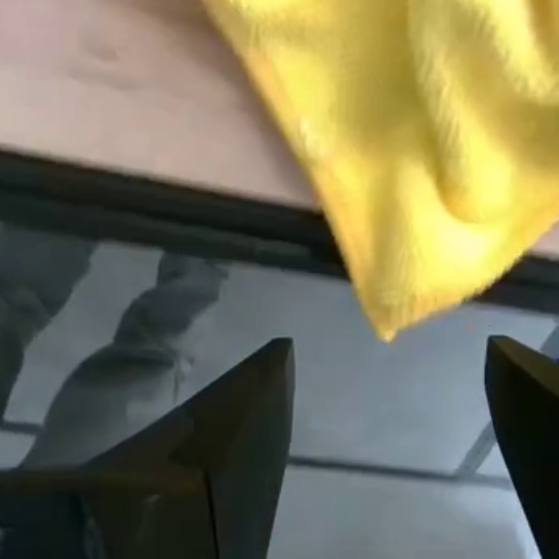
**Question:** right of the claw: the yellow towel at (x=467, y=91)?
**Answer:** yes

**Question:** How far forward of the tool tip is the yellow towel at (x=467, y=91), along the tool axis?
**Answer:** about 2.0cm

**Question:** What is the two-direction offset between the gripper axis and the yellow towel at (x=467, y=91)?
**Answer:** right 1.5cm, up 5.2cm

